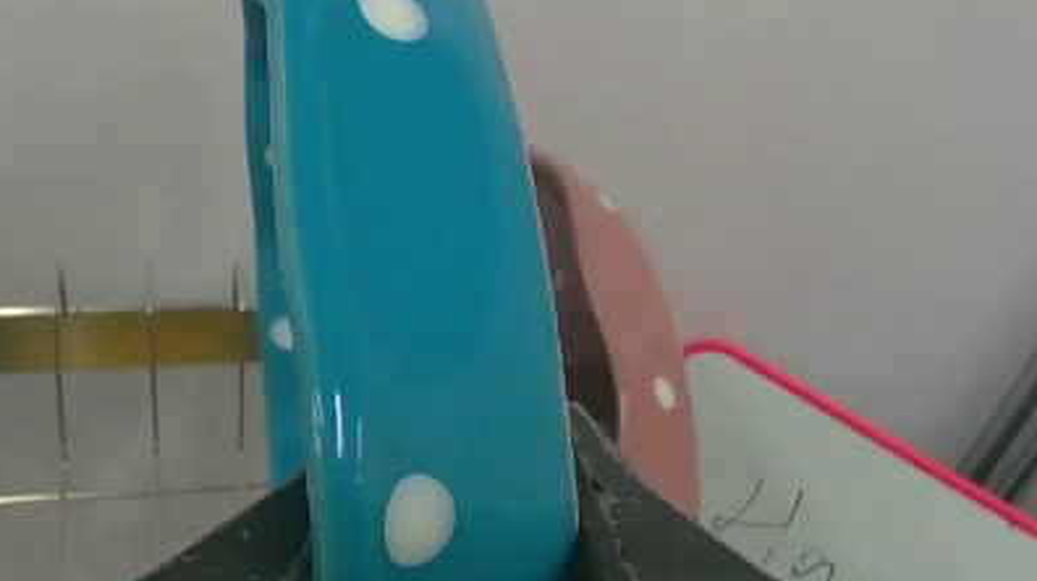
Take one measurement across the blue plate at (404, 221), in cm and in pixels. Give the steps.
Physical span ≈ 2.7 cm
Opposite edges: (294, 358), (556, 325)
Apparent span = √((556 - 294)² + (358 - 325)²) = 264 px
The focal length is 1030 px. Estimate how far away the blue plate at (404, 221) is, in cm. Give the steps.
Distance from the camera = focal length × physical span / apparent span = 1030 × 2.7 / 264 = 10.5 cm
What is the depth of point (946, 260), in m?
0.521
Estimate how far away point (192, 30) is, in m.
0.342
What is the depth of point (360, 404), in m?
0.092
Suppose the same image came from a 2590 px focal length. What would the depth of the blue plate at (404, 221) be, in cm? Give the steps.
Distance from the camera = focal length × physical span / apparent span = 2590 × 2.7 / 264 = 26.5 cm
